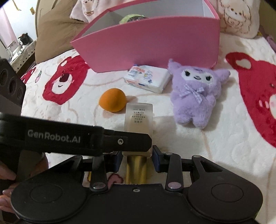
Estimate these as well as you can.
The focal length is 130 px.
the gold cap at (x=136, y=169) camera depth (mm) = 117
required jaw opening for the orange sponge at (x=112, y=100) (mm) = 41
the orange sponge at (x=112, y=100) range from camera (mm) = 195
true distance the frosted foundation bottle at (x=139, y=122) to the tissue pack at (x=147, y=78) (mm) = 104
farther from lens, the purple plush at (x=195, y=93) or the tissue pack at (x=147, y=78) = tissue pack
